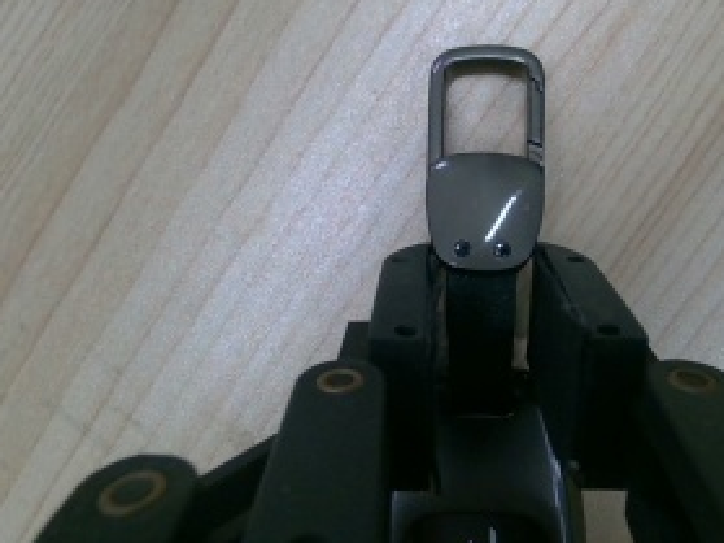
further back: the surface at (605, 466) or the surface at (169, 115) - the surface at (169, 115)
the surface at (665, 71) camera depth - 100 mm
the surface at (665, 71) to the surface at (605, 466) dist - 74 mm
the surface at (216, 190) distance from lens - 119 mm
